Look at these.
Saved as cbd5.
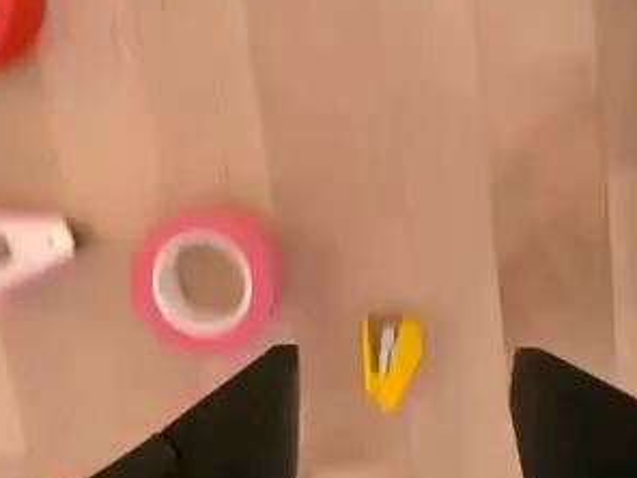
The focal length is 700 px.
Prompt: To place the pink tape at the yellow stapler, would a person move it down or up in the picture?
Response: down

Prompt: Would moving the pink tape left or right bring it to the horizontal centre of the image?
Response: right

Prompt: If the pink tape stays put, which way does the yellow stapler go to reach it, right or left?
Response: left

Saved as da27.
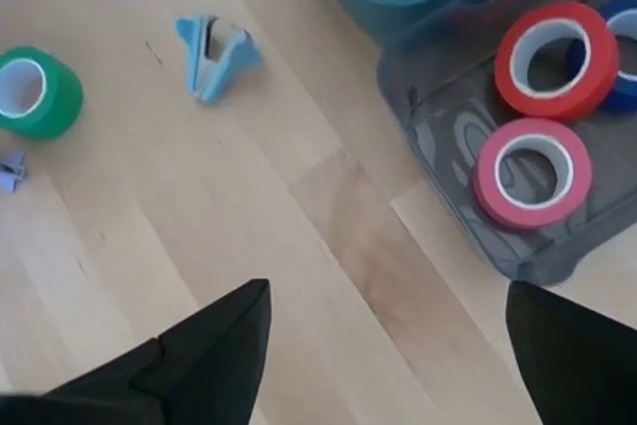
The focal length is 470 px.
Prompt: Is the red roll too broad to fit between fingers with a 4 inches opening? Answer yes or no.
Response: no

